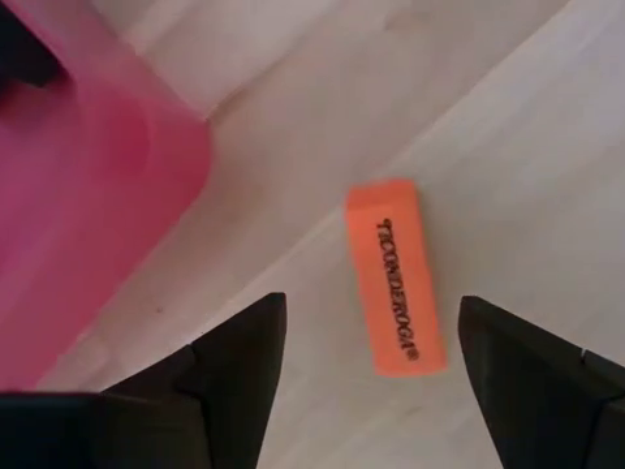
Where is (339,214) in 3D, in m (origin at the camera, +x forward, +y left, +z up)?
(0.138, -0.009, 0.007)

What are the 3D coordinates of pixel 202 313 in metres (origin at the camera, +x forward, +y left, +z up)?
(0.153, 0.039, -0.028)

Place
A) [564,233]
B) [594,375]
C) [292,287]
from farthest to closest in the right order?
[292,287] > [564,233] > [594,375]

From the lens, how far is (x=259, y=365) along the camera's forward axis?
8.2cm

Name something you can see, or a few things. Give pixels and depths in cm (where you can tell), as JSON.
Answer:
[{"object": "pink tray", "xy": [159, 170]}, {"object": "orange eraser", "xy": [396, 276], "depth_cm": 12.6}]

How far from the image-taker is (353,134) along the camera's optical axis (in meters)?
0.135

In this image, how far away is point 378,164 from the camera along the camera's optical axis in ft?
0.439

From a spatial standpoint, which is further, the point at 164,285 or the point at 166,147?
the point at 164,285

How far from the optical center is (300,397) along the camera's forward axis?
0.481 feet

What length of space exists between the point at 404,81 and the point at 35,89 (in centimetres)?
13.0

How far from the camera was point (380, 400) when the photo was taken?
5.51 inches

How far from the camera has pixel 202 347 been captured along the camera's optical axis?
74 millimetres

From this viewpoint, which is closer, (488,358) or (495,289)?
(488,358)

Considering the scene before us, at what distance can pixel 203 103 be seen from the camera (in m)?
0.146

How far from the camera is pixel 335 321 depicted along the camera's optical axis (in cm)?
14.1

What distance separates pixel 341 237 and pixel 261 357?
0.064m

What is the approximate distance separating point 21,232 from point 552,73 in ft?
0.633

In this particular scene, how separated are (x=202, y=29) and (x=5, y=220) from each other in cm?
10.6
